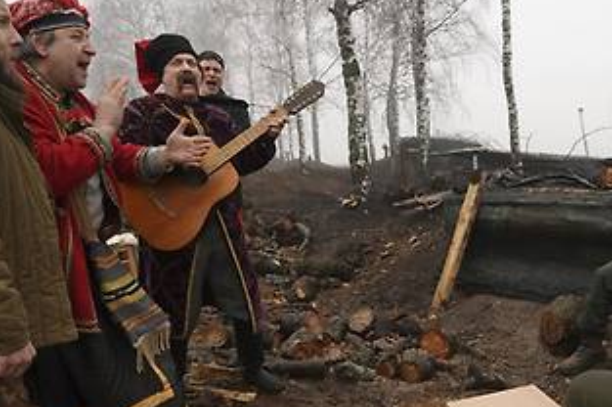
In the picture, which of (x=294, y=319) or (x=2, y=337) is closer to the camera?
(x=2, y=337)

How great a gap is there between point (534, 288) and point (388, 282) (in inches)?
69.4

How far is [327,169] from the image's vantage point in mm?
19460

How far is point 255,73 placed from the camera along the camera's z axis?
2770 cm

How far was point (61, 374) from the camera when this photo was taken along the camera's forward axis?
8.81ft

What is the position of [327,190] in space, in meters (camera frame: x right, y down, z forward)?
(0.55, -0.22, 12.72)

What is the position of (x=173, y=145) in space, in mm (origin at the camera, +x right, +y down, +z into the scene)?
(-720, -296, 3354)

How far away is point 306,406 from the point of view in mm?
3680

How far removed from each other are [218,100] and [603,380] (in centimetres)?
294

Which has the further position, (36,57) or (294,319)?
(294,319)

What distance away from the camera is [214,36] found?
25.8 m

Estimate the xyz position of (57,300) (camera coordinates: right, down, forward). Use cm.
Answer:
(-87, 36, 210)

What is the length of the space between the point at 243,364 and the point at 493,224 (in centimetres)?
331

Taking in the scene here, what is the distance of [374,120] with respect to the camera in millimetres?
26100

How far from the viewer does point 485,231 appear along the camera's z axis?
6.03 m

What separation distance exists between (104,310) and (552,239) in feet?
14.7

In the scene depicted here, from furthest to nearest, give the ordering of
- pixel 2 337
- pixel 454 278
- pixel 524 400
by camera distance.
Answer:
1. pixel 454 278
2. pixel 524 400
3. pixel 2 337

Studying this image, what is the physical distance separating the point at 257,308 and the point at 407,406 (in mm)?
1254

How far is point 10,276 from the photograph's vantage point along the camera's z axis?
1840 mm

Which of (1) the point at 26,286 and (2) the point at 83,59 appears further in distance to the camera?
(2) the point at 83,59

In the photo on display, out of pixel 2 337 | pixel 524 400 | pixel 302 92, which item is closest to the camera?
pixel 2 337

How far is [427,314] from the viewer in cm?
579

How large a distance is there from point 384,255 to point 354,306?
151 centimetres
